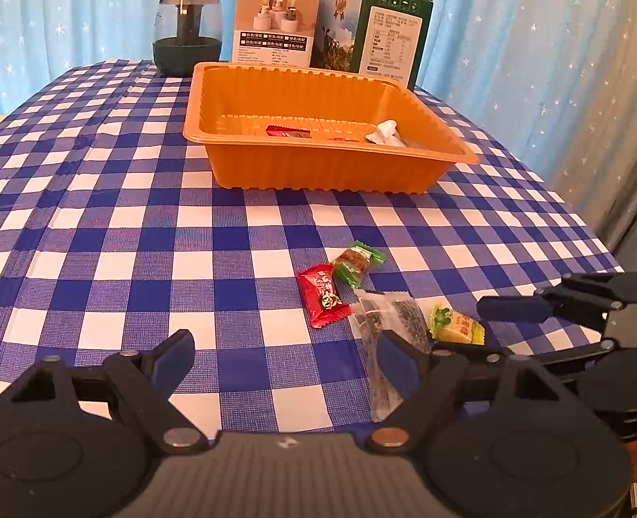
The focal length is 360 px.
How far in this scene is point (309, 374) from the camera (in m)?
0.20

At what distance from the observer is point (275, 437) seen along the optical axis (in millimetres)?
60

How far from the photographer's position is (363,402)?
188 mm

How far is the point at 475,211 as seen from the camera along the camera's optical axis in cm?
36.8

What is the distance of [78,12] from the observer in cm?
62.9

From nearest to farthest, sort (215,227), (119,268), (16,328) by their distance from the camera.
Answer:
1. (16,328)
2. (119,268)
3. (215,227)

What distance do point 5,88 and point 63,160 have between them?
1001 mm

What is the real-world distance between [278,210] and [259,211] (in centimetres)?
1.6

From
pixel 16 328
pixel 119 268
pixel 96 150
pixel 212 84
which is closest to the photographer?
pixel 16 328

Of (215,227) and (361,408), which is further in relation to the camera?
(215,227)

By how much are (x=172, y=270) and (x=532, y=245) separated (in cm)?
35.8

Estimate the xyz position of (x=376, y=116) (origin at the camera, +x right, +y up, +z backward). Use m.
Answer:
(0.082, 0.196, -0.461)

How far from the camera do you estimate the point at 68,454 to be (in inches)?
1.76

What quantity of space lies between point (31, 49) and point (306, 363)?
1.21 meters

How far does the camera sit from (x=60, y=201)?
0.827ft

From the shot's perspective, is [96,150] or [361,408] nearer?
[361,408]

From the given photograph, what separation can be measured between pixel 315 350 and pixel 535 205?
0.39 meters

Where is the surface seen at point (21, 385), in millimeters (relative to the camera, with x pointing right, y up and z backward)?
(-73, -33, -61)

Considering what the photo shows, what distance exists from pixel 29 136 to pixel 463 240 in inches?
20.31

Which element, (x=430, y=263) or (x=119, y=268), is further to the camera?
(x=430, y=263)

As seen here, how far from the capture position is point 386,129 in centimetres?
40.6

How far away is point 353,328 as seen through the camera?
0.740ft

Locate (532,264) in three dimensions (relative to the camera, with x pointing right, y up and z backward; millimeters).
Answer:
(220, -7, -319)
